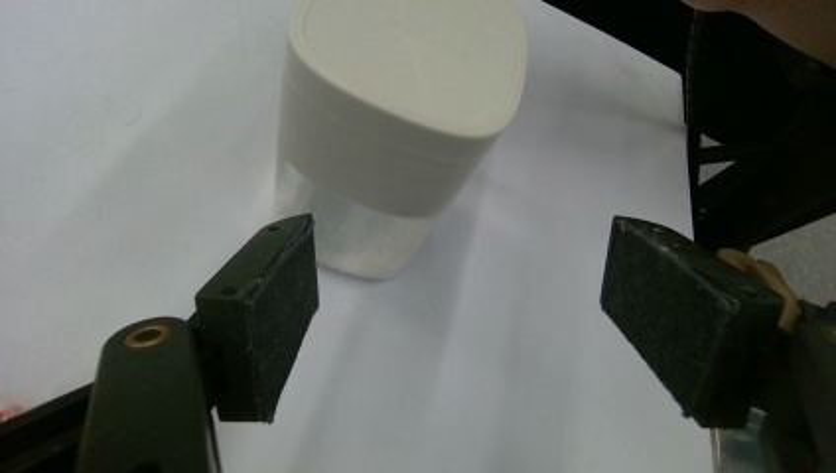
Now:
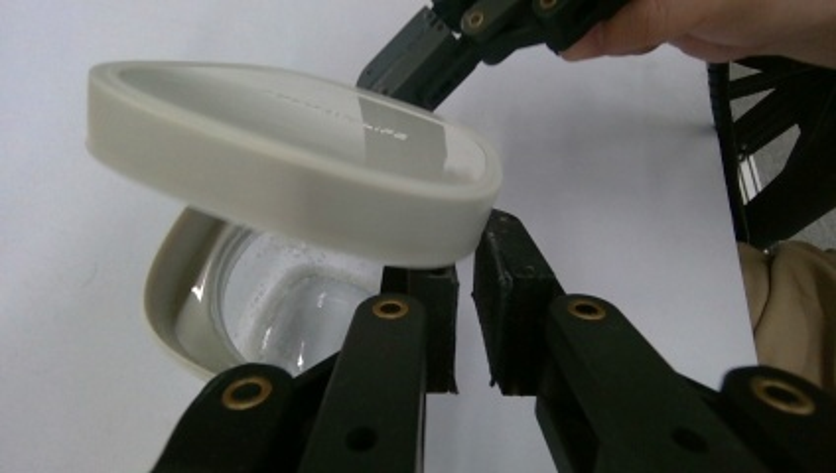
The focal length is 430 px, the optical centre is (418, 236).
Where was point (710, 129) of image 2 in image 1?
[680, 128]
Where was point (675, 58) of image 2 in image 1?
[655, 69]
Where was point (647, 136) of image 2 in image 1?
[626, 122]
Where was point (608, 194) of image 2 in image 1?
[589, 157]
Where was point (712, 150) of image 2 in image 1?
[679, 146]
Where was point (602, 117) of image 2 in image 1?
[590, 98]
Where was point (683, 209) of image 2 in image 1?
[649, 183]
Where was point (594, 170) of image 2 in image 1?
[579, 136]
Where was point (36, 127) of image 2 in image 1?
out of view
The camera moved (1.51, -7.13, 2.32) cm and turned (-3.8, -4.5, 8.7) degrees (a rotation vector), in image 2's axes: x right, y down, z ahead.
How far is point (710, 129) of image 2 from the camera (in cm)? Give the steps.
Same point in image 1: (680, 128)
Lens distortion: small
Without the rotation = (680, 128) rotated by (3.8, 4.5, -8.7) degrees = (712, 46)
Shift in y = 46 − 129 = -83 px
Pixels from centre = 46 − 236 = -190 px
Depth = (focal length × move down − pixels from centre × move ahead) / shift = (430 × (-7.13) − (-190) × 2.32) / (-83) = (-3065.9 − (-440.8)) / (-83) = -2625.1 / (-83) = 31.6 cm
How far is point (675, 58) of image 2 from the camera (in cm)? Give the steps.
Same point in image 1: (655, 69)
Lens distortion: small
Without the rotation = (655, 69) rotated by (3.8, 4.5, -8.7) degrees = (677, -13)
Shift in y = -13 − 58 = -71 px
Pixels from centre = -13 − 236 = -249 px
Depth = (focal length × move down − pixels from centre × move ahead) / shift = (430 × (-7.13) − (-249) × 2.32) / (-71) = (-3065.9 − (-577.68)) / (-71) = -2488.22 / (-71) = 35.0 cm
